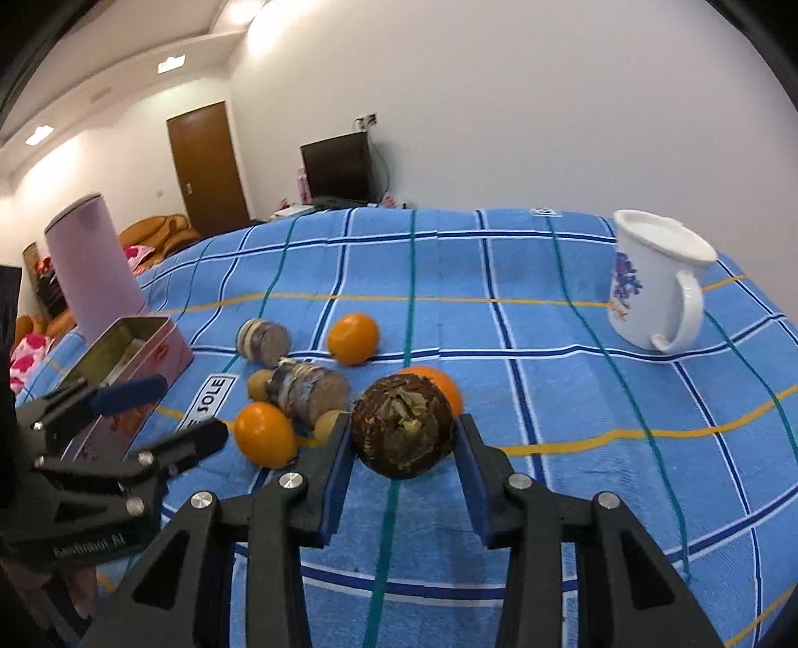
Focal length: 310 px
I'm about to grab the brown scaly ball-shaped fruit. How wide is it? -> About 3.8 centimeters.
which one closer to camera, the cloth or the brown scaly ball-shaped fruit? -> The brown scaly ball-shaped fruit.
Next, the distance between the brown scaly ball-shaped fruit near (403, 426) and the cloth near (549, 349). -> About 15.7 centimeters.
